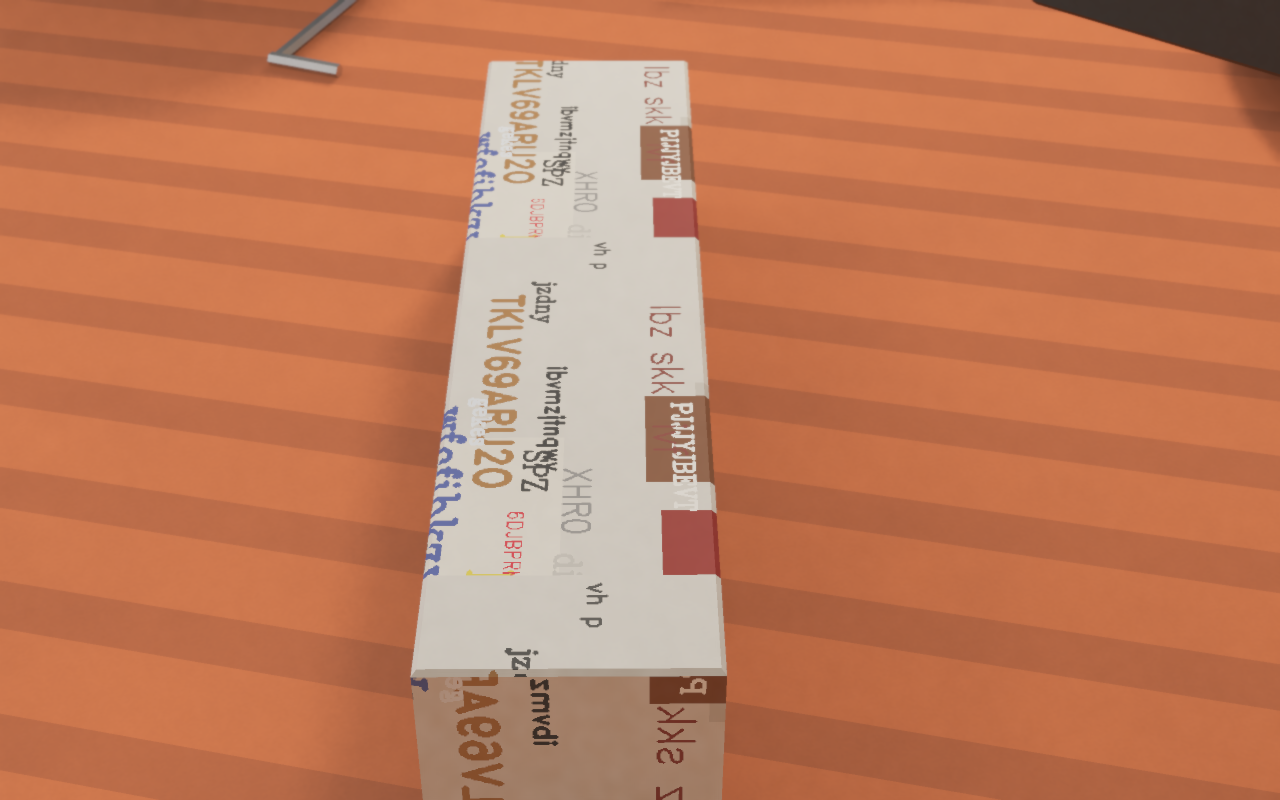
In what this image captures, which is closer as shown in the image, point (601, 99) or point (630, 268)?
point (630, 268)

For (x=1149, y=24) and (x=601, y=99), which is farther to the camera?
(x=601, y=99)

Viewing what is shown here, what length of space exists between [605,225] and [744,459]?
2.09 inches

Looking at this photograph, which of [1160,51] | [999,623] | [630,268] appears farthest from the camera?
[1160,51]

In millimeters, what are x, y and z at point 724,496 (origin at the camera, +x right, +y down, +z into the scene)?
(16, 18, 350)

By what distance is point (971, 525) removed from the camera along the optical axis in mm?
343

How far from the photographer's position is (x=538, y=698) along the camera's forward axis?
0.263 m

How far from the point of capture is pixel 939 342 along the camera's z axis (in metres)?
0.391

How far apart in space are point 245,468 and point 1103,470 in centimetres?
16.7

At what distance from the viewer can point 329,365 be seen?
1.258 feet

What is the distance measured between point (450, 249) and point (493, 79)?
4.0 centimetres

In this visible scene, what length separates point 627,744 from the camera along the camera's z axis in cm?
26.9

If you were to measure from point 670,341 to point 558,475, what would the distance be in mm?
42

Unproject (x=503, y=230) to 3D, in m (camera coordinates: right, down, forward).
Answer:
(-0.026, -0.033, 0.356)

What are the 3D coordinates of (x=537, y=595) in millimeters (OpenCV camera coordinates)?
(-15, 29, 272)

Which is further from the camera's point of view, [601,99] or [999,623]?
[601,99]

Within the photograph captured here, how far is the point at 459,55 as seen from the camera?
500 millimetres

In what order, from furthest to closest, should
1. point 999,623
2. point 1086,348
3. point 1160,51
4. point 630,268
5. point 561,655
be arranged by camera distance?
point 1160,51, point 1086,348, point 630,268, point 999,623, point 561,655

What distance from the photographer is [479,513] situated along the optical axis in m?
0.288

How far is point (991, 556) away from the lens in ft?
1.102

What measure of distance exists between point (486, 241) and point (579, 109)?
56 millimetres

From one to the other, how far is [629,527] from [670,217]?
0.093 meters

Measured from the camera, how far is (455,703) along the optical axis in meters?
0.263
